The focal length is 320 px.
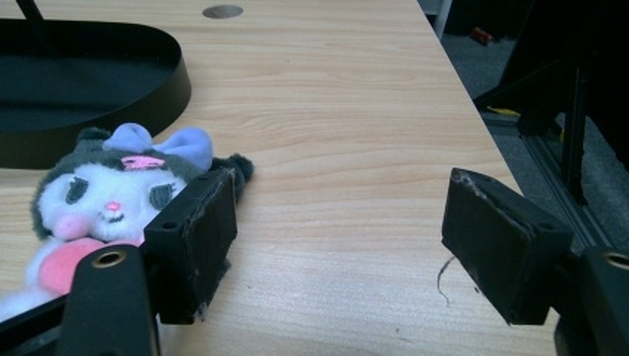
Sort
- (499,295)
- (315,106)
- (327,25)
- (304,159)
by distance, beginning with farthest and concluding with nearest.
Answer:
(327,25) > (315,106) > (304,159) > (499,295)

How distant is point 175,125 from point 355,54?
0.184 m

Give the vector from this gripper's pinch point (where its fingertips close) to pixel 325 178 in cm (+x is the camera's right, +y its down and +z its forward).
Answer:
(-0.2, -0.6, 8.8)

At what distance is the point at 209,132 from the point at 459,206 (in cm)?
18.4

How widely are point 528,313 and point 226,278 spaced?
12.3 cm

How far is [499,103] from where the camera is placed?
2.951 feet

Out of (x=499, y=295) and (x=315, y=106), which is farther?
(x=315, y=106)

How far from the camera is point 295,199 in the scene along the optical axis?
0.188 meters

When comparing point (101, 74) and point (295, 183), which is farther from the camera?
point (101, 74)

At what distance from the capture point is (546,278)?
0.224 ft

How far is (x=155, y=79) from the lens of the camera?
0.276 metres

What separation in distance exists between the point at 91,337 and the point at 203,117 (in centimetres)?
21.2

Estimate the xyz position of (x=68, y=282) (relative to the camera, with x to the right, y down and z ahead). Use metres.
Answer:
(-0.070, 0.030, 0.092)

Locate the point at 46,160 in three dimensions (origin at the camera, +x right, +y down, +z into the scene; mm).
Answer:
(-165, -10, 198)

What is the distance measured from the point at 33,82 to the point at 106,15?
16.3 cm

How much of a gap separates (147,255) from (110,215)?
0.064 metres

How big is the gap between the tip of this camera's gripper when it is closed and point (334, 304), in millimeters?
61

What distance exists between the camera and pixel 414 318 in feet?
0.464

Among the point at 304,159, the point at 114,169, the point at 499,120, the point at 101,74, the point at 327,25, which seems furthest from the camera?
the point at 499,120

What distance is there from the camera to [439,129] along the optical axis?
235 millimetres

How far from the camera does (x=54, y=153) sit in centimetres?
19.5

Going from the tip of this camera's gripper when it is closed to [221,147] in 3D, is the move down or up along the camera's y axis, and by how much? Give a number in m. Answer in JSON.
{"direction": "up", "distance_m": 0.027}

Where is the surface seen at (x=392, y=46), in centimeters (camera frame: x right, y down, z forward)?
(8.1, -13.5, 33.1)

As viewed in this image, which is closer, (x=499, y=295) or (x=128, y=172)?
(x=499, y=295)

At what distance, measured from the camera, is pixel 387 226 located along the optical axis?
0.175 metres

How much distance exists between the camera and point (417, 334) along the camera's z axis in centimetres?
13.7

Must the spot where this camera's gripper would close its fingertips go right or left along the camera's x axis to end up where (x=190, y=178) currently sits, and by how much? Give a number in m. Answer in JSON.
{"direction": "left", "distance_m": 0.062}
